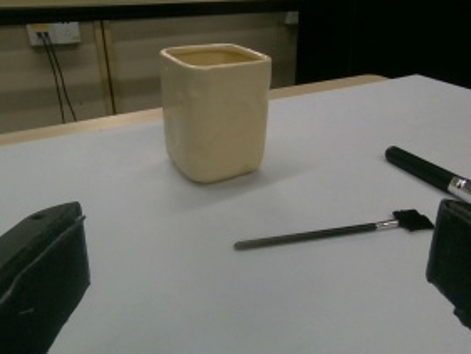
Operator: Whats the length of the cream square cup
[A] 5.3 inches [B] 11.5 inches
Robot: A
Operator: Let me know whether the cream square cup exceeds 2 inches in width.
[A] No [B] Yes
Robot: B
